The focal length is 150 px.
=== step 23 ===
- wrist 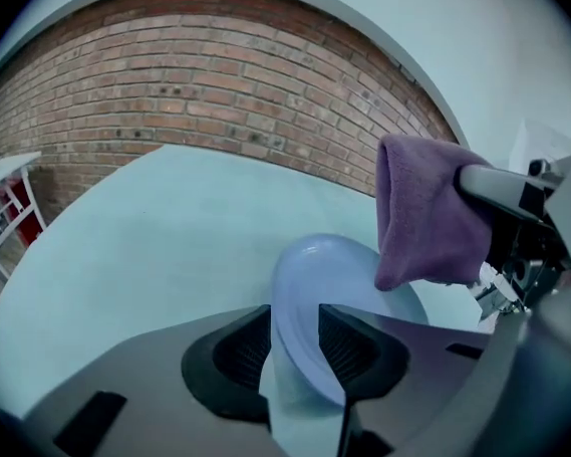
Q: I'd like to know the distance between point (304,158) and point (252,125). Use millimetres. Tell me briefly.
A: distance from point (304,158) to point (252,125) is roughly 255 mm
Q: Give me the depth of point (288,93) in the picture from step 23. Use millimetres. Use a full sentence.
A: Along the camera's viewing axis, point (288,93) in the picture from step 23 is 466 mm out.
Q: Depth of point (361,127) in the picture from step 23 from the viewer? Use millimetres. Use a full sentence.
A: The distance from the camera to point (361,127) in the picture from step 23 comes out to 578 mm.
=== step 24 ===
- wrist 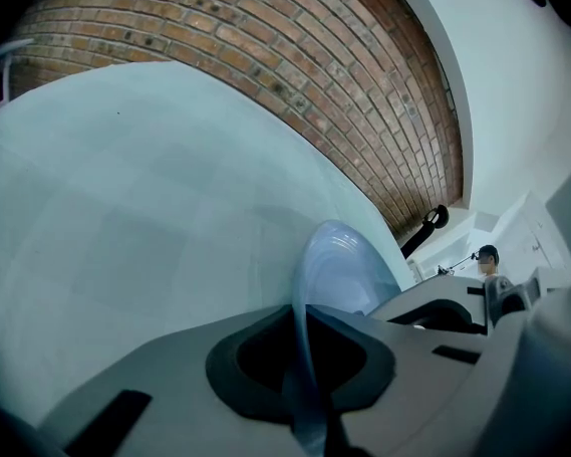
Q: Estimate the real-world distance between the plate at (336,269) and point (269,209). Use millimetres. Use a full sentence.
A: Point (269,209) lies at a distance from the plate at (336,269) of about 104 mm.
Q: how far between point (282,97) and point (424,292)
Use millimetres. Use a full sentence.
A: Taking depth into account, point (282,97) and point (424,292) are 626 mm apart.
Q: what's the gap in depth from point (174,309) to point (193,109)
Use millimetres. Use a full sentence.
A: The depth of point (193,109) exceeds that of point (174,309) by 117 mm.
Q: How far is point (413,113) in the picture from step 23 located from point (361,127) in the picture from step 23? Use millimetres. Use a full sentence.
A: distance from point (413,113) in the picture from step 23 to point (361,127) in the picture from step 23 is roughly 353 mm
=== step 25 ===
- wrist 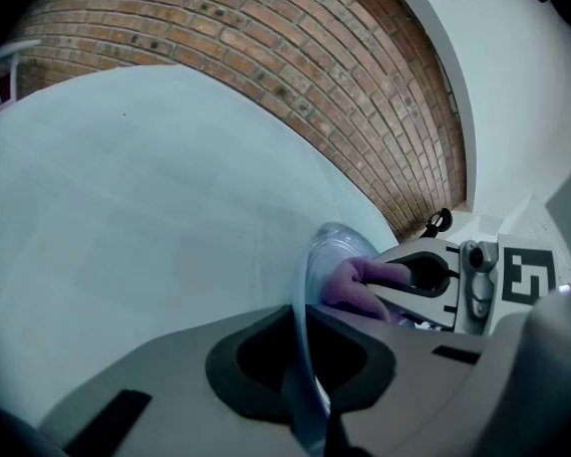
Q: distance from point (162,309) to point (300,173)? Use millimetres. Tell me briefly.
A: Straight-line distance, point (162,309) to point (300,173): 299 mm.
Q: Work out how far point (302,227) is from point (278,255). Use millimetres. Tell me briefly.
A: Straight-line distance, point (302,227) to point (278,255): 66 mm.
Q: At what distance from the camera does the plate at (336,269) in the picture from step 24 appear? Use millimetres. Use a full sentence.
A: The distance from the camera to the plate at (336,269) in the picture from step 24 is 162 mm.
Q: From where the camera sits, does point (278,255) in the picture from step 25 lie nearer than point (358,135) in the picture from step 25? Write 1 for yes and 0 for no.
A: 1
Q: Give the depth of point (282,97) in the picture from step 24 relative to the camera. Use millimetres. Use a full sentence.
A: Point (282,97) in the picture from step 24 is at a depth of 433 mm.
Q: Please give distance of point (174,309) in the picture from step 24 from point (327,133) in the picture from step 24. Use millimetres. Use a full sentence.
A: Taking depth into account, point (174,309) in the picture from step 24 and point (327,133) in the picture from step 24 are 681 mm apart.
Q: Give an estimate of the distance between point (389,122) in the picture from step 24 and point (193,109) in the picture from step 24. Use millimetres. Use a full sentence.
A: The distance of point (389,122) in the picture from step 24 from point (193,109) in the picture from step 24 is about 718 mm.
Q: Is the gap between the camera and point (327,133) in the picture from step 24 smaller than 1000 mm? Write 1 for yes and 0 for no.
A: 1
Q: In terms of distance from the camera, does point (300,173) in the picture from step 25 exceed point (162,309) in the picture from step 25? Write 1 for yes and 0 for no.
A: 1
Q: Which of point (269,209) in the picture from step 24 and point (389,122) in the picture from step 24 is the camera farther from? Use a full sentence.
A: Comparing how far point (269,209) in the picture from step 24 and point (389,122) in the picture from step 24 are from the camera, the farther is point (389,122) in the picture from step 24.
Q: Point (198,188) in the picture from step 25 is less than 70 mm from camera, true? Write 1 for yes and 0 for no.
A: 0
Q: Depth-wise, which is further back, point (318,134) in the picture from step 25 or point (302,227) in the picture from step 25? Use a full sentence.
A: Out of point (318,134) in the picture from step 25 and point (302,227) in the picture from step 25, the one further from the camera is point (318,134) in the picture from step 25.
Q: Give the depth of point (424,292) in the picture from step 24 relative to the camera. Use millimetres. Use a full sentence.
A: The range from the camera to point (424,292) in the picture from step 24 is 87 mm.
